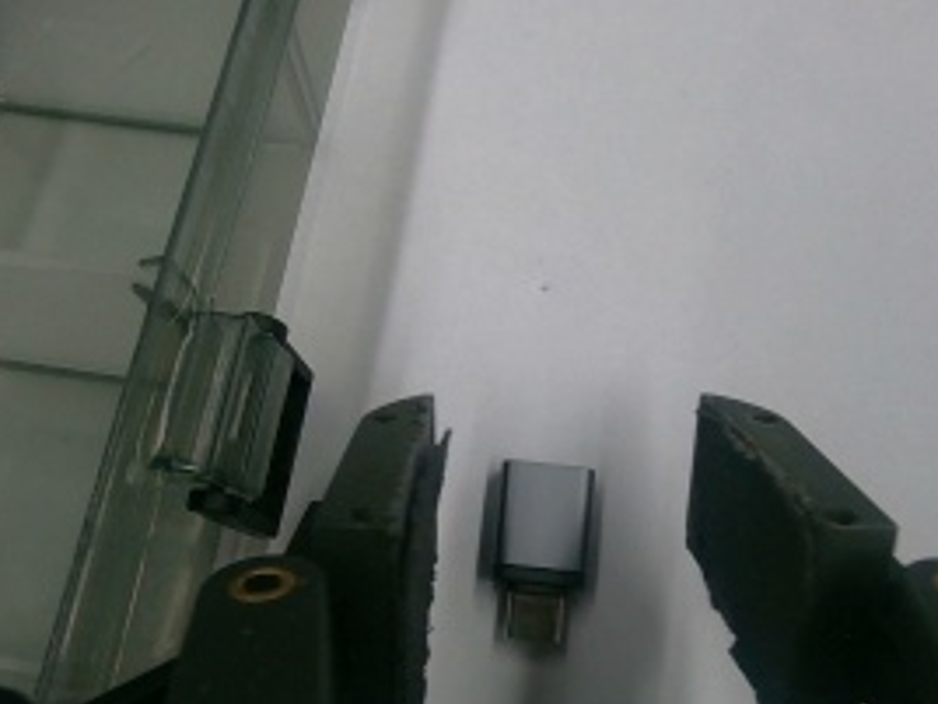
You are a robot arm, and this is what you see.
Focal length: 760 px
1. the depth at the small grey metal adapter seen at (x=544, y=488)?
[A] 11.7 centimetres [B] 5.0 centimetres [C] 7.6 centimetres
A
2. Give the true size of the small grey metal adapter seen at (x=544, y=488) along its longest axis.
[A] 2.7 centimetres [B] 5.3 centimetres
A
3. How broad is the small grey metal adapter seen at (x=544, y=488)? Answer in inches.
0.5 inches
